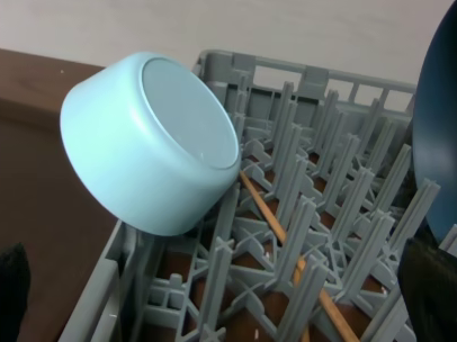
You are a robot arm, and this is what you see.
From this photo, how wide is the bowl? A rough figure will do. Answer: 0.10 m
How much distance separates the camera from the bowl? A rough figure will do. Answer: 0.18 m
